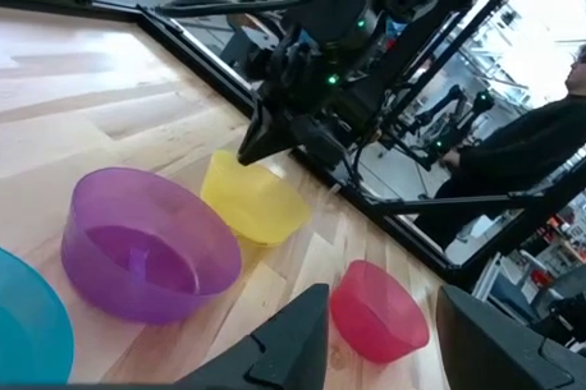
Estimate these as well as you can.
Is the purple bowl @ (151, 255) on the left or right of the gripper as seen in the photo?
left
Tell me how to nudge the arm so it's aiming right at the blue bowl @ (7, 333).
17.7 cm to the left and 5.8 cm down
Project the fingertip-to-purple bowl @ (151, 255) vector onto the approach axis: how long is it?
approx. 19.8 cm
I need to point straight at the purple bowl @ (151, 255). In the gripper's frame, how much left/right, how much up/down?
16.6 cm to the left and 6.9 cm down
